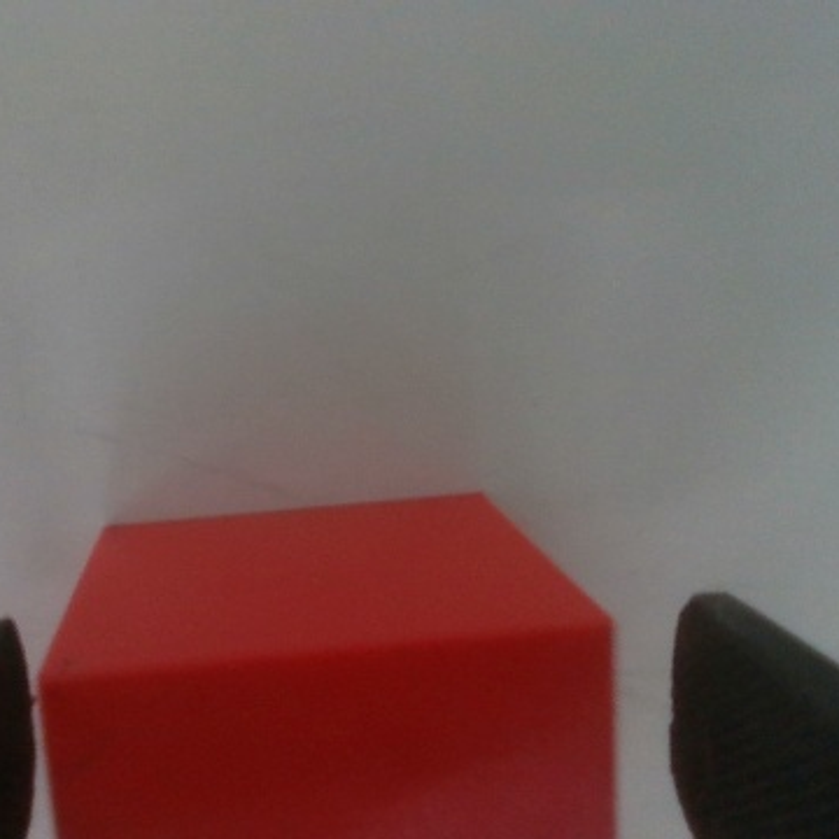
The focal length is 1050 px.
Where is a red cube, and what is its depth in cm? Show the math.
Pixel: (327, 677)
Opposite edges: (45, 666), (614, 666)
Size in the image = 614 - 45 = 569 px
Actual size: about 5.6 cm
Depth = focal length * actual size / size in the image = 1050 * 5.6 / 569 = 10.3 cm
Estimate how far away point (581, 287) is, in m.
0.149
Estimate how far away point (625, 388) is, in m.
0.152
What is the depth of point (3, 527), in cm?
13.9
